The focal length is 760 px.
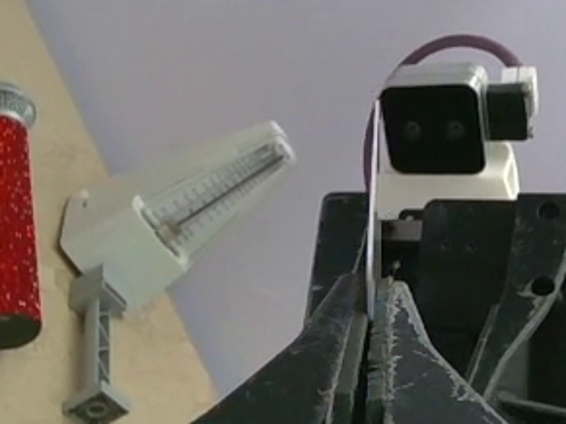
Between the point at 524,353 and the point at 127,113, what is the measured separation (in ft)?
2.276

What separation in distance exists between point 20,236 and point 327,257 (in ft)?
1.026

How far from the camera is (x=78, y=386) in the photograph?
1.888 feet

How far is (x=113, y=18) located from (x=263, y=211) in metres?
0.282

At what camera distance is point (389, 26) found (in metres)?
0.817

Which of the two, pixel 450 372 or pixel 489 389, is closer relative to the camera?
pixel 450 372

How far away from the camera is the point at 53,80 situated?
2.786ft

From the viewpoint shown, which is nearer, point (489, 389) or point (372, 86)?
point (489, 389)

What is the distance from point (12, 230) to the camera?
1.746 ft

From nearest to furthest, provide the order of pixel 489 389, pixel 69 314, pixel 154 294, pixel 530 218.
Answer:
pixel 489 389, pixel 530 218, pixel 69 314, pixel 154 294

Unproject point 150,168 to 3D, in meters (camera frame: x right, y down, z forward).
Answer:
(-0.114, -0.040, 0.701)

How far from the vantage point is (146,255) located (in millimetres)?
660

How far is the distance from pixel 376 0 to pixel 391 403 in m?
0.784

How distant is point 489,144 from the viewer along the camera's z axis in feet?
0.992

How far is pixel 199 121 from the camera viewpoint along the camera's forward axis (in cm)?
85.7

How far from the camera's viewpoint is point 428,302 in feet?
0.915

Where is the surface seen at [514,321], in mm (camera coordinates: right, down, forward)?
(71, 34, 227)

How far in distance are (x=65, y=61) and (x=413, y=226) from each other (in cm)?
68.6

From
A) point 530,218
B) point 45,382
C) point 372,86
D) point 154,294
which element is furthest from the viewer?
point 372,86

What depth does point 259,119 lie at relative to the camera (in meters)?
0.843

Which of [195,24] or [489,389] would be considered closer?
[489,389]

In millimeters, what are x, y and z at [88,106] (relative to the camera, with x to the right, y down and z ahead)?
(-212, -119, 882)

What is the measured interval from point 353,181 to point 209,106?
18.1cm
